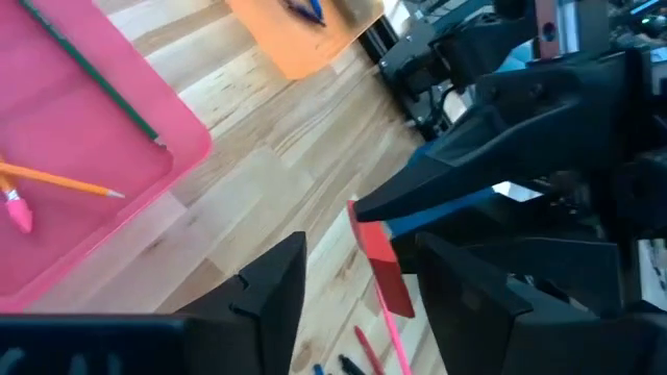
Question: Please say distance from gripper finger tip until the pink eraser at (17,206). In cm, please. Round it. Reply in plain English.
Answer: The separation between the fingertips and the pink eraser at (17,206) measures 27 centimetres.

